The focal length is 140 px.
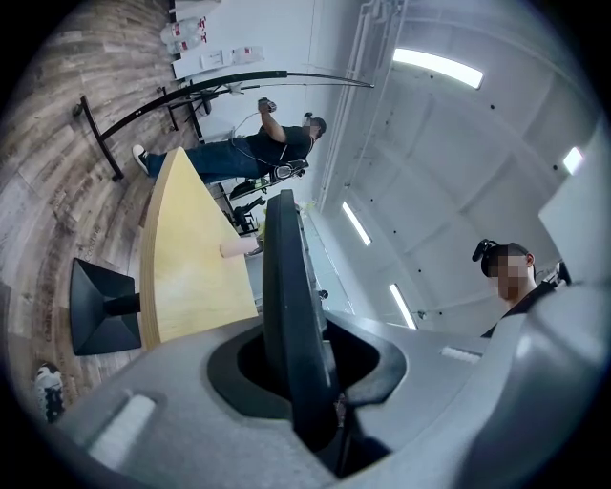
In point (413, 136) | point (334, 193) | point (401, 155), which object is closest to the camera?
point (413, 136)

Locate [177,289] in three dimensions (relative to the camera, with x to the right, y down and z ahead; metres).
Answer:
(-0.230, 0.084, 0.202)

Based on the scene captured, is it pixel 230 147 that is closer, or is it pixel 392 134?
pixel 230 147

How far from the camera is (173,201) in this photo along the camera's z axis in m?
0.242

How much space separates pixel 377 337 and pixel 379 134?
169.40 inches

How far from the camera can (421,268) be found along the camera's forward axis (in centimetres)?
286.8

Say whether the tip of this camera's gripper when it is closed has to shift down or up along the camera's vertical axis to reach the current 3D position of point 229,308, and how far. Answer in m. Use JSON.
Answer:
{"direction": "down", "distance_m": 0.154}

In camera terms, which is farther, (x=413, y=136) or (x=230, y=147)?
(x=413, y=136)

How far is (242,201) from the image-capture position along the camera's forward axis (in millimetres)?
3755

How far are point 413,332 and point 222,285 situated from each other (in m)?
0.486

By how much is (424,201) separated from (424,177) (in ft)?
1.701

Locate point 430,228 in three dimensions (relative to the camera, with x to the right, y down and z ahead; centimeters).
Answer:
(266.1, -30.8, 250.5)

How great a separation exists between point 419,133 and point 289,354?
12.173 ft

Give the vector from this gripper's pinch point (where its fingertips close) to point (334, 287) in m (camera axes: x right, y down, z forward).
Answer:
(0.830, 1.226, 3.853)

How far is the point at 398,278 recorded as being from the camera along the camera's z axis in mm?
3351

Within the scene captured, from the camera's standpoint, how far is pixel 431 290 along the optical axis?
105.75 inches

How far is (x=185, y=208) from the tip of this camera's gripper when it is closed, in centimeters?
38.3

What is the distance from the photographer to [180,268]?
0.232 meters

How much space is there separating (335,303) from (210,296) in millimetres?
3912

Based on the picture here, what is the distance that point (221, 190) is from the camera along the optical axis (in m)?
3.438

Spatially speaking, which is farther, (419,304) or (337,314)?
(419,304)

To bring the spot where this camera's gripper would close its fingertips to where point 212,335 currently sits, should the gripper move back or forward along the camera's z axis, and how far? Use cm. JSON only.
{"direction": "back", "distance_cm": 4.6}

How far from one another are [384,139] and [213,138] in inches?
152.34

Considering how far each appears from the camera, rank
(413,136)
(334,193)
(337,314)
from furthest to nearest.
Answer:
(334,193)
(413,136)
(337,314)

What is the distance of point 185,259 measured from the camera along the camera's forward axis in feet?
0.842

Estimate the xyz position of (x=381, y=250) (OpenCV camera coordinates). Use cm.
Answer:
(210.5, 21.0, 371.2)

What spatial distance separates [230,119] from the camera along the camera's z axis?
2.105m
